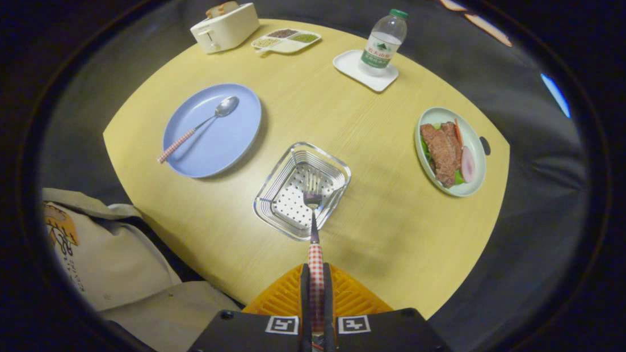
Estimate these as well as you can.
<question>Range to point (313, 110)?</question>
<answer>approximately 32.7 cm</answer>
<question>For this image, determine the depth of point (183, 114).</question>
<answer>approximately 29.7 cm</answer>
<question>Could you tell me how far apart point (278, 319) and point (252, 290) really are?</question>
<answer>approximately 26.3 cm</answer>
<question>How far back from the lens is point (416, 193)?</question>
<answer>approximately 29.7 cm</answer>
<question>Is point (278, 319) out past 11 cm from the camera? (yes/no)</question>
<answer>no</answer>
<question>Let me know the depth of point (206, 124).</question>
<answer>approximately 30.8 cm</answer>
